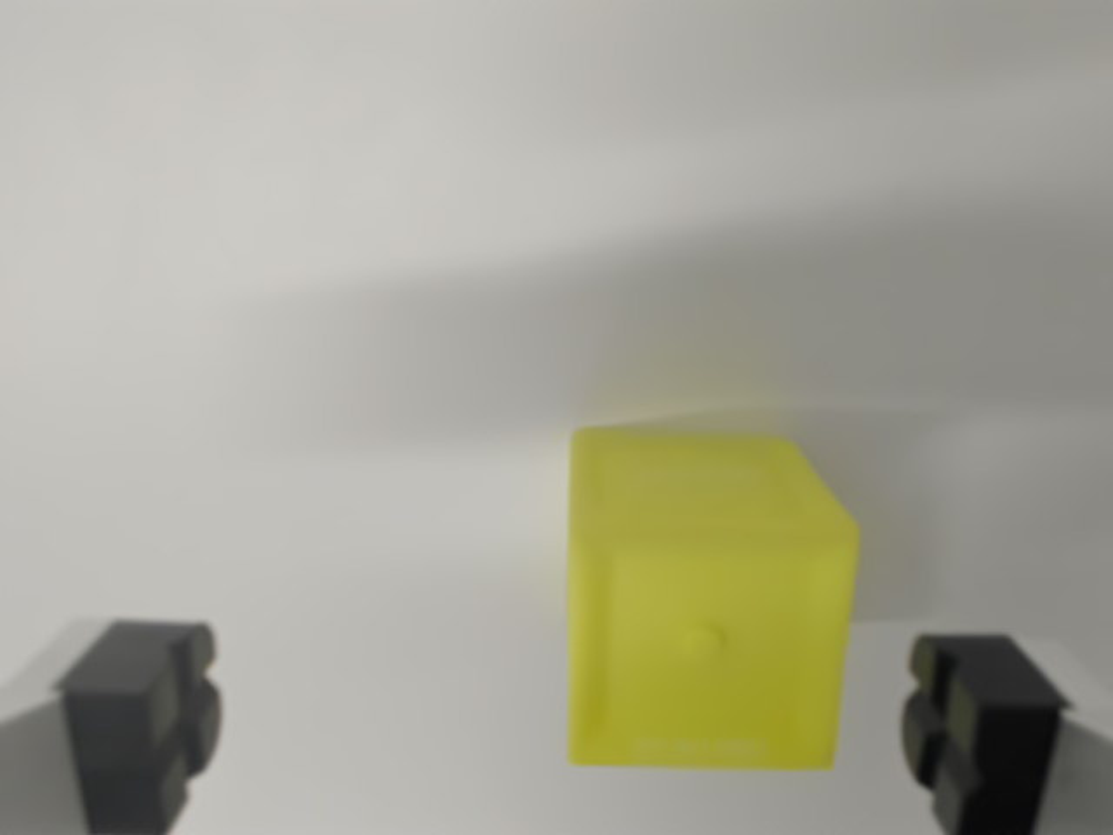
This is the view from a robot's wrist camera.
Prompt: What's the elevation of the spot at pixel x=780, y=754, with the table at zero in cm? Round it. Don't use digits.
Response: Five centimetres

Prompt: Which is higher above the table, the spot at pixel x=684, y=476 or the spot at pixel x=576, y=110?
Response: The spot at pixel x=684, y=476

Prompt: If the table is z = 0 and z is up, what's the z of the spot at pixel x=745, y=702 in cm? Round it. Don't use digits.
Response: Five centimetres

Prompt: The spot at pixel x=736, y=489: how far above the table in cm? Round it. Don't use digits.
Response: Three centimetres

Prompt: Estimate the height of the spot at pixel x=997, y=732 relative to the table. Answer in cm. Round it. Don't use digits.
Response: Twelve centimetres

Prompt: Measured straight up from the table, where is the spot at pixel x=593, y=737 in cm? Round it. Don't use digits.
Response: Five centimetres

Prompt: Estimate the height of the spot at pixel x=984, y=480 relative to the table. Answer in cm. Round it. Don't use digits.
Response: Zero centimetres

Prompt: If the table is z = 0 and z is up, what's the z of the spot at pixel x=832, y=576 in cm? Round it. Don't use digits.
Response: Five centimetres

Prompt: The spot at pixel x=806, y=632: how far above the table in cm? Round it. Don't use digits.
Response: Five centimetres

